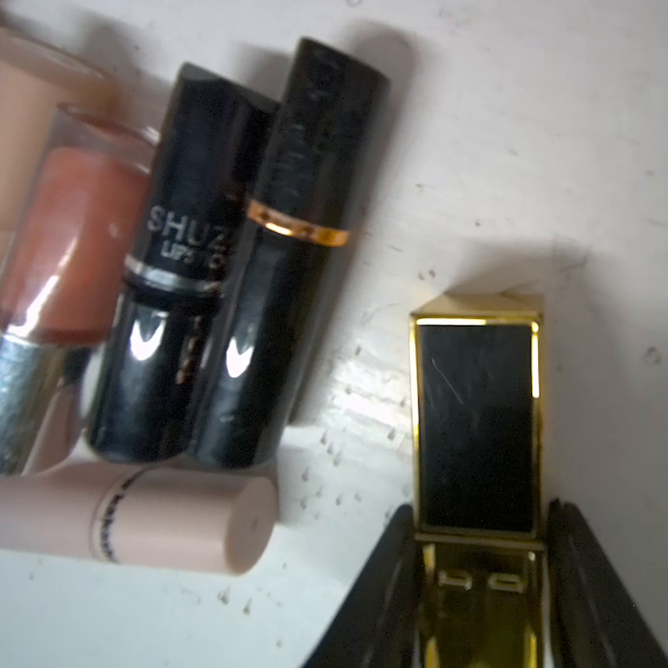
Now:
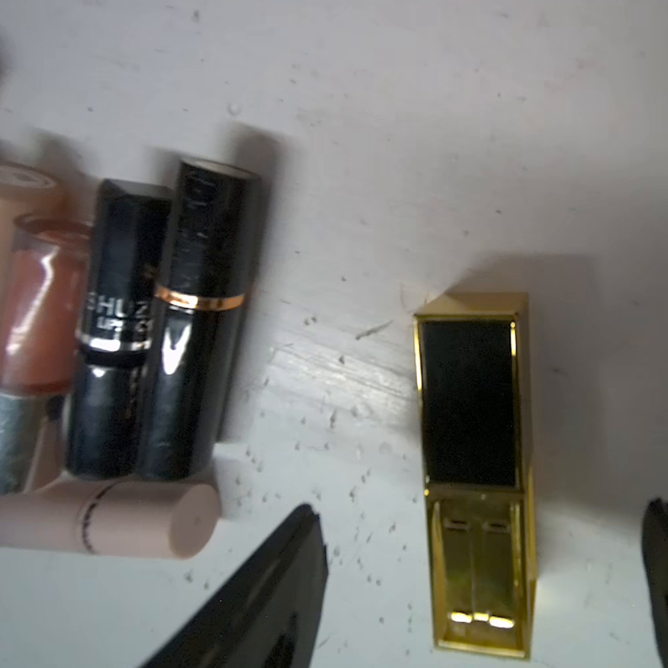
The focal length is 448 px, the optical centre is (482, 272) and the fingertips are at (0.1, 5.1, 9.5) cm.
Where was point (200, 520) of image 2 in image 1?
[257, 524]
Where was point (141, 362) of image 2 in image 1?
[208, 309]
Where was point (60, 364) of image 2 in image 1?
[94, 306]
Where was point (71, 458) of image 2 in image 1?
[97, 431]
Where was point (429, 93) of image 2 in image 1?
out of view
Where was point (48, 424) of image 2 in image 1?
[64, 387]
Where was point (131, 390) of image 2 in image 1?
[188, 346]
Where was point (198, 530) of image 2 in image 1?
[254, 536]
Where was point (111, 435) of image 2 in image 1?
[158, 403]
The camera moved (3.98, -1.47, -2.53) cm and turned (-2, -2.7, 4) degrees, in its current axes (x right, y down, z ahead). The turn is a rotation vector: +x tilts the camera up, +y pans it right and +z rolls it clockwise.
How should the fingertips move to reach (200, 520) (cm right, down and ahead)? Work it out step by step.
In image 1: (257, 524)
Lens distortion: small
With the camera's turn undone = (257, 524) rotated by (2, 2.7, -4) degrees = (303, 512)
Parallax in x = 303 - 200 = 103 px
Pixels from centre = 303 - 482 = -179 px
Depth = (focal length · move right - pixels from centre · move ahead) / parallax = (448 · 3.98 - (-179) · (-2.53)) / 103 = (1783.04 - 452.87) / 103 = 1330.17 / 103 = 12.9 cm
Right of the camera ≈ -8.2 cm
Down from the camera ≈ 6.7 cm
From the fingertips = (right, down, depth) - fingertips = (-8.2, 6.7, 12.9) - (0.1, 5.1, 9.5) = (-8.3, 1.6, 3.4) cm
Between the fingers? no
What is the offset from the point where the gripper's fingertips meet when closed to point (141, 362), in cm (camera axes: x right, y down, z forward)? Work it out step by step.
In image 1: (208, 309)
Lens distortion: small
With the camera's turn undone = (208, 309) rotated by (2, 2.7, -4) degrees = (240, 310)
Parallax in x = 240 - 141 = 99 px
Pixels from centre = 240 - 482 = -242 px
Depth = (focal length · move right - pixels from centre · move ahead) / parallax = (448 · 3.98 - (-242) · (-2.53)) / 99 = (1783.04 - 612.26) / 99 = 1170.78 / 99 = 11.8 cm
Right of the camera ≈ -9.0 cm
Down from the camera ≈ 2.2 cm
From the fingertips = (right, down, depth) - fingertips = (-9.0, 2.2, 11.8) - (0.1, 5.1, 9.5) = (-9.1, -2.9, 2.3) cm
Between the fingers? no
